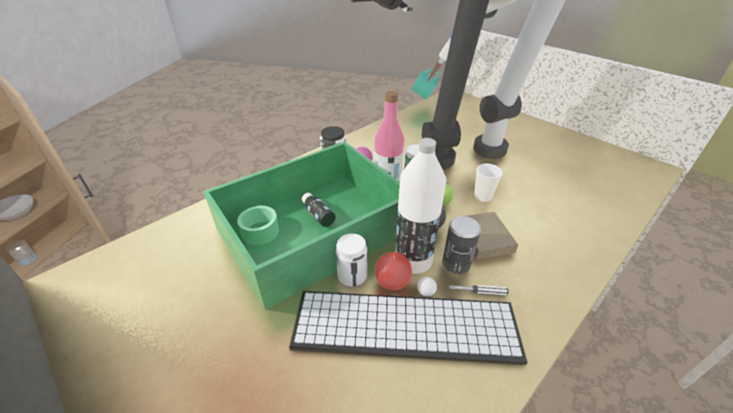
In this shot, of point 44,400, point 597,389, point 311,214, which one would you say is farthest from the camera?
point 597,389

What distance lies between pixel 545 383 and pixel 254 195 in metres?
1.256

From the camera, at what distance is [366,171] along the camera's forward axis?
1.002 m

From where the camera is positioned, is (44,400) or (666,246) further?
(666,246)

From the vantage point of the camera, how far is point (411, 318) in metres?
0.733

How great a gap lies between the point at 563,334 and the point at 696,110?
2.818 ft

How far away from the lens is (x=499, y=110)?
3.612 ft

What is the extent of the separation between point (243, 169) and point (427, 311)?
203.6 centimetres

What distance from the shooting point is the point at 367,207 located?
1.015 meters

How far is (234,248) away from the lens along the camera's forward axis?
2.632 ft

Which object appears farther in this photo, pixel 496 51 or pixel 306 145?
pixel 306 145

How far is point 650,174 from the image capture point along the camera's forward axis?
114.4cm

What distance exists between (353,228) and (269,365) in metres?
0.310

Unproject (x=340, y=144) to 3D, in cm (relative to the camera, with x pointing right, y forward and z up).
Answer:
(-7.2, 104.4, 17.3)

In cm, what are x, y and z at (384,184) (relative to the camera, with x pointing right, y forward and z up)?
(4.5, 95.5, 5.6)

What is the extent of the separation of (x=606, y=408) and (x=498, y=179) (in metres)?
0.998

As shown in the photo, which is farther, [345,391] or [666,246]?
[666,246]

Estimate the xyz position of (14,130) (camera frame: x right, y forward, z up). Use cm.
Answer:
(-161.8, 171.3, 34.8)

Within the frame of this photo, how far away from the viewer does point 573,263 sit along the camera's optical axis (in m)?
0.865

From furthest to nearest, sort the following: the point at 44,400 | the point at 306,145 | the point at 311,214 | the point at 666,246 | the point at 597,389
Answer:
1. the point at 306,145
2. the point at 666,246
3. the point at 597,389
4. the point at 311,214
5. the point at 44,400

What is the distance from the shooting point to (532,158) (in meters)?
1.212

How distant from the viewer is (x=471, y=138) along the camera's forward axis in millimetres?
1310

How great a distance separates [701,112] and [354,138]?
3.401 ft
